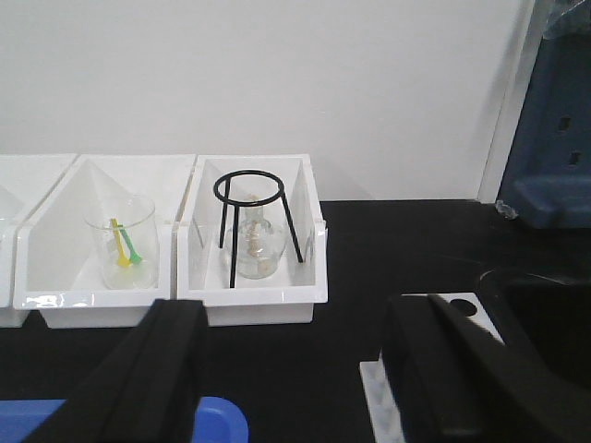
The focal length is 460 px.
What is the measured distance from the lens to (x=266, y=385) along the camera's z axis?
1.477ft

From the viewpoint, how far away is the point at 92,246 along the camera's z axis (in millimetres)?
617

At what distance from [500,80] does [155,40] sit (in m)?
0.479

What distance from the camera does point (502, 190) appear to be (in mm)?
720

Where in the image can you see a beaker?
[121,244]

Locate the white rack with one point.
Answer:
[462, 305]

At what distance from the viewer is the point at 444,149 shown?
0.710m

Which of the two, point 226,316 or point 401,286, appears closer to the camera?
point 226,316

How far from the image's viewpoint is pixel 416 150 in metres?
0.711

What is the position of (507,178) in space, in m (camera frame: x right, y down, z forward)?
(0.321, -0.044, 0.707)

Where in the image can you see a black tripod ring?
(235,245)

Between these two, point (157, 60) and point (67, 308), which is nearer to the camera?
point (67, 308)

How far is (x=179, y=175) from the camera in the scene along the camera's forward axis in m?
0.590

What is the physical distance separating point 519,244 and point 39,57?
70.4 cm

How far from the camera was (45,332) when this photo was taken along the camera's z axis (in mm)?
504

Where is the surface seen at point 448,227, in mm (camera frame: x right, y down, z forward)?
(226, 30, 688)

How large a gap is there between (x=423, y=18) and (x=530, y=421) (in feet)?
2.051

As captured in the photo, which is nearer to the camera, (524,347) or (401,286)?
(524,347)

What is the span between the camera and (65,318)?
49.7 centimetres

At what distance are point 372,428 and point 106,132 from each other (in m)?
0.531
